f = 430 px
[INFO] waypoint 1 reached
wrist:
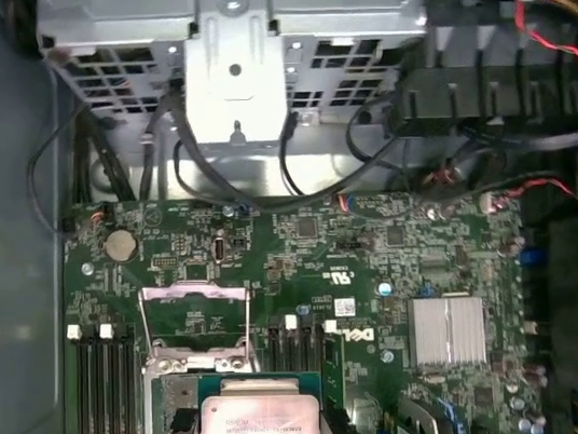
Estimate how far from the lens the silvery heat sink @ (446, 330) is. about 26.7 centimeters
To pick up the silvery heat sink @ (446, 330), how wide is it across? about 4.4 centimeters
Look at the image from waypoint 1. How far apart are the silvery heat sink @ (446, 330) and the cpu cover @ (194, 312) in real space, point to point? about 16.0 centimeters
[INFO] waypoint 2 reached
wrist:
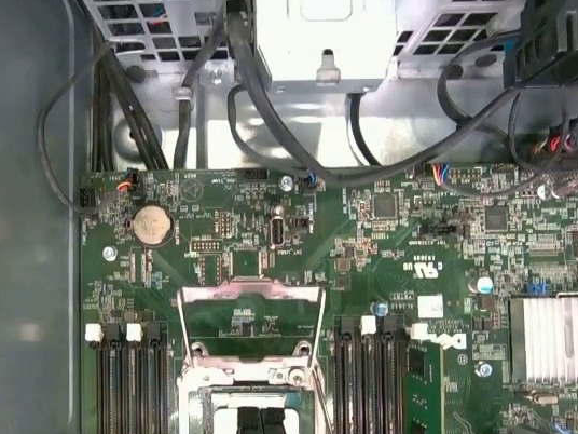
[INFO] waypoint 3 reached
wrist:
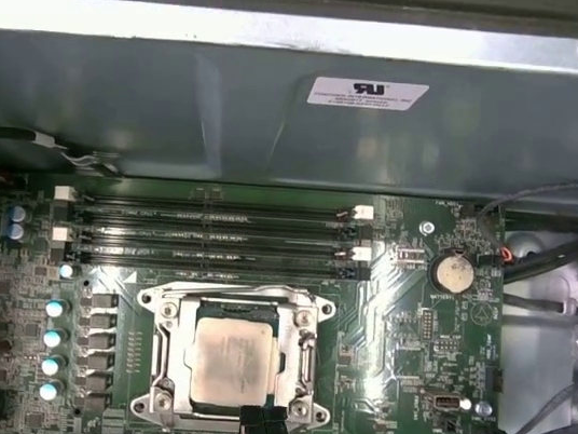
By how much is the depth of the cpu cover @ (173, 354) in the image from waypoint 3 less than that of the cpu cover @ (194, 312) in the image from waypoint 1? 6.5 centimeters
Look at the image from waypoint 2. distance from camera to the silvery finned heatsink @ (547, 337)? about 20.8 centimeters
